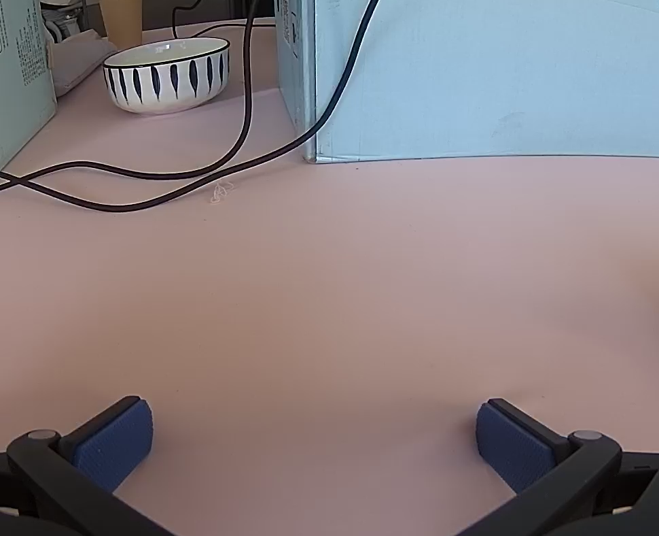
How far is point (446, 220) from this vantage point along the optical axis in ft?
0.831

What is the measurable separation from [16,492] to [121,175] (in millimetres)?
261

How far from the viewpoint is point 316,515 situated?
5.01 inches

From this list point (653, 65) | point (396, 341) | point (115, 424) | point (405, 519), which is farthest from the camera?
point (653, 65)

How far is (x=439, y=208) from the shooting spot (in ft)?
0.866

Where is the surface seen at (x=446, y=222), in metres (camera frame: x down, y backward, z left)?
(-0.023, -0.252, -0.059)

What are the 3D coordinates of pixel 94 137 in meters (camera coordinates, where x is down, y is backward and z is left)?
(-0.105, -0.362, 0.184)

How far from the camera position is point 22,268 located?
0.221 meters

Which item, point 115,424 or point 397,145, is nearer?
point 115,424

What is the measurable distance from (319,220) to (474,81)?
5.28 inches

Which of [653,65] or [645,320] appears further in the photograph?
[653,65]

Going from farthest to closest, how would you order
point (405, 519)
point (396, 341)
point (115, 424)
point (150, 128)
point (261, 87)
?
point (261, 87) > point (150, 128) > point (396, 341) > point (405, 519) > point (115, 424)

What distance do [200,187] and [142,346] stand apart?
0.128m

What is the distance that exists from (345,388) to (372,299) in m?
0.048

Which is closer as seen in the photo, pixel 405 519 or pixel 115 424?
pixel 115 424

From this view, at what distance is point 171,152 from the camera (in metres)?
0.327

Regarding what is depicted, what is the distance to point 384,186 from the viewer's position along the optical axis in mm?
283

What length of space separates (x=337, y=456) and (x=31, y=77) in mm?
409

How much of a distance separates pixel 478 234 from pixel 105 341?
17.7cm

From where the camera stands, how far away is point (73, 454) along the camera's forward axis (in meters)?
0.088

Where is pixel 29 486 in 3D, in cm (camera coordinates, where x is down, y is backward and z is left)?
(3.6, -6.8, 5.0)

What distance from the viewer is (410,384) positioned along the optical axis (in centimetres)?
16.6

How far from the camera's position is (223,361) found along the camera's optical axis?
17.5 centimetres
